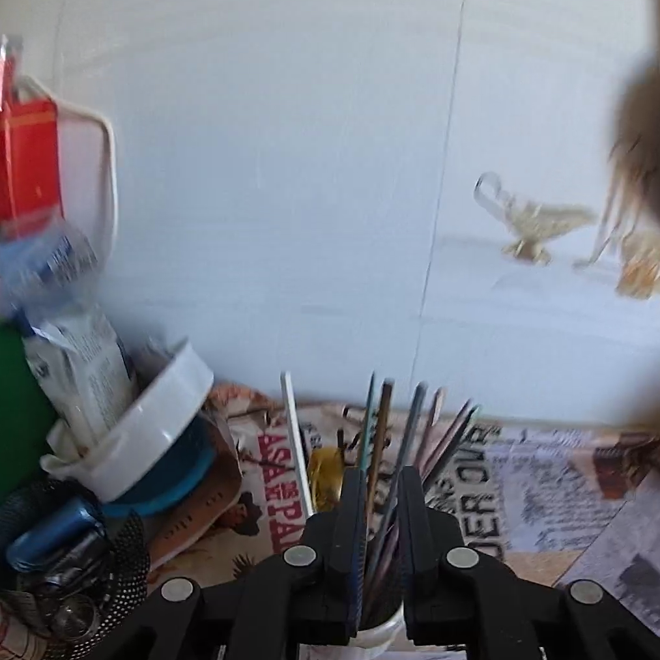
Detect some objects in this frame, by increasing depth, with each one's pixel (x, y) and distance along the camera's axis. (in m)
1. white plastic bag: [77, 359]; 0.250 m
2. blue bowl: [184, 464]; 0.364 m

